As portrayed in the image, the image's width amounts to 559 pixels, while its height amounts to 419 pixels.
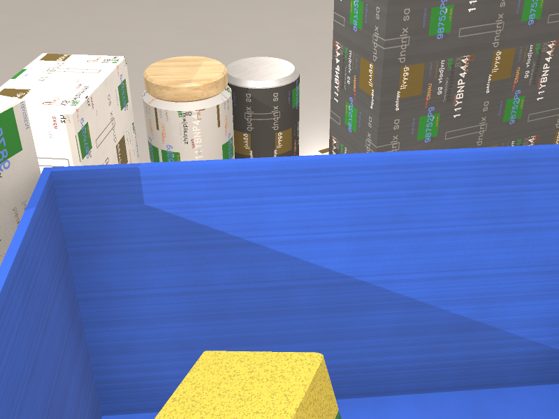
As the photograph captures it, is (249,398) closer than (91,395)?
Yes

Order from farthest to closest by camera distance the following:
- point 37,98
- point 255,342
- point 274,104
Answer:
point 274,104 > point 37,98 > point 255,342

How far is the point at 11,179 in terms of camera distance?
30.4cm

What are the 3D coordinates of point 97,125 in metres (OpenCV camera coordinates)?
(-0.116, -0.054, 0.434)

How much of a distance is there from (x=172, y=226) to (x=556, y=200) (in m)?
0.199

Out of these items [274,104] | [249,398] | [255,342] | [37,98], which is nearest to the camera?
[249,398]

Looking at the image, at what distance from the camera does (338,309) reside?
1.246 ft

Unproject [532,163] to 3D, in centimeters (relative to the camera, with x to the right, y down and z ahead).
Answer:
(12.6, -2.3, 34.1)

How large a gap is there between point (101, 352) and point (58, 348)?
6.6 centimetres

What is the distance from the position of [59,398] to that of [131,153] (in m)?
0.227

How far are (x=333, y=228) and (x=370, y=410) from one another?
0.423 ft

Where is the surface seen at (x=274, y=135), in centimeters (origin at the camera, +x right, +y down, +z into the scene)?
(-0.4, -6.2, 57.2)

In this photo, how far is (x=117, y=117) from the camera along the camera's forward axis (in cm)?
46.8

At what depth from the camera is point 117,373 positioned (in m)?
0.391

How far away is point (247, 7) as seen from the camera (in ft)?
3.868

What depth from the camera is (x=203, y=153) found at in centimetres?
53.4

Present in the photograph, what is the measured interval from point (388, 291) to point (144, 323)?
0.135 m

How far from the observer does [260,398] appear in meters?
0.290

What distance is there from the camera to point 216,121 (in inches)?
20.75

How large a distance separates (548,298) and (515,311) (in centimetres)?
2.0

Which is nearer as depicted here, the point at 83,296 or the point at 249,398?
the point at 249,398

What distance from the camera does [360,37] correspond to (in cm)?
38.2
